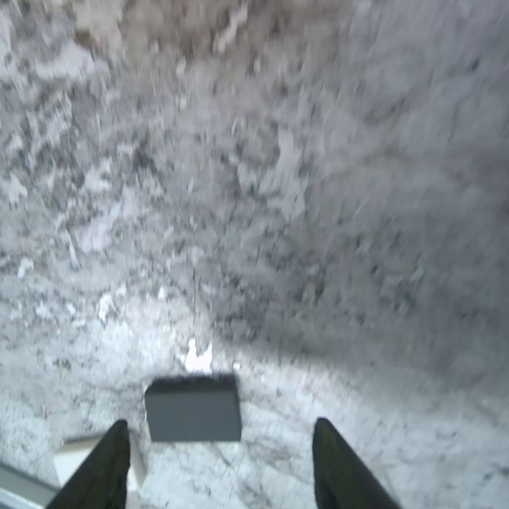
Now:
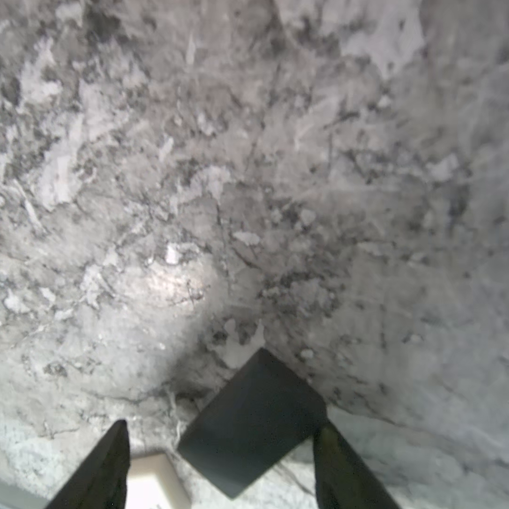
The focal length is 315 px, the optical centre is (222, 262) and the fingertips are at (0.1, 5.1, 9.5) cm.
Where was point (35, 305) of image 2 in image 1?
[58, 314]
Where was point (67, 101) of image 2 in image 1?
[113, 193]
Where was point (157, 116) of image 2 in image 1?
[166, 213]
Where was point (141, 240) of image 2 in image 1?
[143, 281]
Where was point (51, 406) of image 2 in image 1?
[51, 392]
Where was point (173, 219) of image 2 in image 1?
[166, 272]
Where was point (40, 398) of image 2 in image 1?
[44, 385]
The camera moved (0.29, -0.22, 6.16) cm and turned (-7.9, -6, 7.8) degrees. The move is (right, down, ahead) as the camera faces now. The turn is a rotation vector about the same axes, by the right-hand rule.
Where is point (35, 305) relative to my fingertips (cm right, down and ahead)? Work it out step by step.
In image 1: (58, 314)
Lens distortion: small
Without the rotation = (58, 314) rotated by (7.9, 6, -7.8) degrees = (105, 287)
Shift in x = 105 - 35 = 70 px
Pixels from centre = 105 - 222 = -117 px
Depth = (focal length * move right - pixels from centre * move ahead) / shift = (315 * 0.29 - (-117) * 6.16) / 70 = (91.35 - (-720.72)) / 70 = 812.07 / 70 = 11.6 cm
Right of the camera = (x - centre x) * depth / focal length = (35 - 222) * 11.6 / 315 = -6.9 cm
Down from the camera = (y - centre y) * depth / focal length = (305 - 262) * 11.6 / 315 = 1.6 cm
From the fingertips = (right, down, depth) - fingertips = (-6.9, 1.6, 11.6) - (0.1, 5.1, 9.5) = (-7.0, -3.5, 2.1) cm
Between the fingers? no
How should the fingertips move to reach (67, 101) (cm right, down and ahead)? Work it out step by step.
In image 1: (113, 193)
Lens distortion: small
Without the rotation = (113, 193) rotated by (7.9, 6, -7.8) degrees = (134, 162)
Shift in x = 134 - 67 = 67 px
Pixels from centre = 134 - 222 = -88 px
Depth = (focal length * move right - pixels from centre * move ahead) / shift = (315 * 0.29 - (-88) * 6.16) / 67 = (91.35 - (-542.08)) / 67 = 633.43 / 67 = 9.5 cm
Right of the camera ~ -4.7 cm
Down from the camera ~ -4.5 cm
From the fingertips = (right, down, depth) - fingertips = (-4.7, -4.5, 9.5) - (0.1, 5.1, 9.5) = (-4.8, -9.6, 0.0) cm
Between the fingers? no
